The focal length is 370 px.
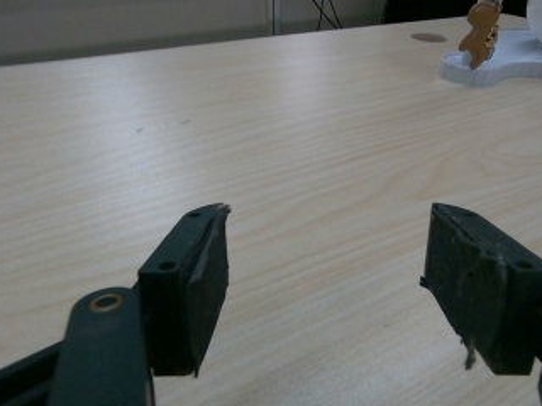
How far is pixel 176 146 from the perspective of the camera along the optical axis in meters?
0.250

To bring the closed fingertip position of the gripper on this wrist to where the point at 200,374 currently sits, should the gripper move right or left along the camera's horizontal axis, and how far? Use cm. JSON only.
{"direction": "left", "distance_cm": 4.2}

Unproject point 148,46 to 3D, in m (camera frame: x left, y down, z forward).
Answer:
(0.492, -0.633, 1.518)

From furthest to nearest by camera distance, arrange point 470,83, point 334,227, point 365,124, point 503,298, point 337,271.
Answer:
1. point 470,83
2. point 365,124
3. point 334,227
4. point 337,271
5. point 503,298

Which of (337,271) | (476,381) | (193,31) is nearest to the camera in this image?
(476,381)

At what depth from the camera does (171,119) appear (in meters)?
0.282

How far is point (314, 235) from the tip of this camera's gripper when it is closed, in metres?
0.067

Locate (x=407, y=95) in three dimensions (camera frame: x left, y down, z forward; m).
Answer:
(-0.122, -0.096, 0.320)

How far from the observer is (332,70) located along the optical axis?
373 millimetres

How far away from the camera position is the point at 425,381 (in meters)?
0.121

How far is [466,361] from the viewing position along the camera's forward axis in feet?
0.415

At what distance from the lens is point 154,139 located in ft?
0.844

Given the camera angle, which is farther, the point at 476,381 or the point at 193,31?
the point at 193,31

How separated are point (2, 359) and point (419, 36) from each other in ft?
1.770

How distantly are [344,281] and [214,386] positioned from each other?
6.7cm

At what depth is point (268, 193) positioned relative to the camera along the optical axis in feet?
0.679

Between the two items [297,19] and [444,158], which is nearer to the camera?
[444,158]

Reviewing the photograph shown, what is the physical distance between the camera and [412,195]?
0.205 meters

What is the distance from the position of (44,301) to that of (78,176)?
0.300ft

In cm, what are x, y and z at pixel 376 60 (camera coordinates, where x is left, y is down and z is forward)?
(-11.8, -16.0, 40.1)

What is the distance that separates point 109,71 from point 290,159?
0.232 meters

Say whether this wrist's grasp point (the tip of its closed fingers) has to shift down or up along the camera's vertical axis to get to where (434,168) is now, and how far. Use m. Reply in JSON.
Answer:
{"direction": "up", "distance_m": 0.030}

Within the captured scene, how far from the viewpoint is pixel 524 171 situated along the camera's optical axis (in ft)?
0.729

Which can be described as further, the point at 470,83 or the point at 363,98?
the point at 470,83

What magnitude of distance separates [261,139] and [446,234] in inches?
7.21

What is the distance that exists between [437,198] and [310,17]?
5.407 feet

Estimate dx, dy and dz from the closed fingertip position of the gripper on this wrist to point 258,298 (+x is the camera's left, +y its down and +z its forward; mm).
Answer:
(23, 31, 38)
